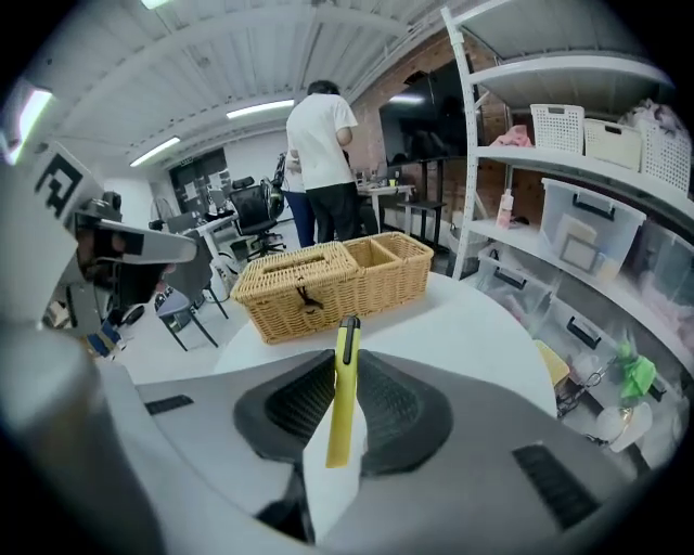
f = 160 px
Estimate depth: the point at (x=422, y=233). 179.6 cm
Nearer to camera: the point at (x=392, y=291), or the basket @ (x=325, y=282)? the basket @ (x=325, y=282)
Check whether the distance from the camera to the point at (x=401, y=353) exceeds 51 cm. no
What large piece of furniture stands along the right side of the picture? It is a white shelving unit with bins and baskets on it.
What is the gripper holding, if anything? A yellow utility knife
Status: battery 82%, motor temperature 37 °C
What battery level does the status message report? 82%
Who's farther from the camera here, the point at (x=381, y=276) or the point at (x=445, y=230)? the point at (x=445, y=230)
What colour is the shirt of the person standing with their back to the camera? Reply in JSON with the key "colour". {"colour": "white"}
